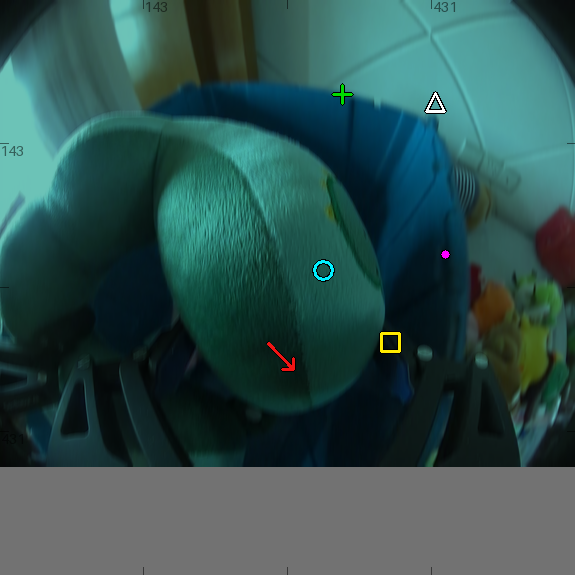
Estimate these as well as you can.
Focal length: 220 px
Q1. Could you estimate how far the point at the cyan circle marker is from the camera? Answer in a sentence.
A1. The depth is 6.8 cm.

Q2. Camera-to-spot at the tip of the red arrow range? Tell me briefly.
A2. 6.3 cm.

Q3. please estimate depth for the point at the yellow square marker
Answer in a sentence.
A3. It's roughly 8.0 cm from the lens.

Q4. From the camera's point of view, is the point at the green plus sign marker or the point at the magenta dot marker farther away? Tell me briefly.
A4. Probably the point at the green plus sign marker.

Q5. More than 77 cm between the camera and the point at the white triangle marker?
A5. no

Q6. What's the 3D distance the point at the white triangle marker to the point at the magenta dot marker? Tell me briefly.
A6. About 54.2 cm apart.

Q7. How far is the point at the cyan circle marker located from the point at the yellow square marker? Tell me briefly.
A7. Around 4.9 cm, point to point.

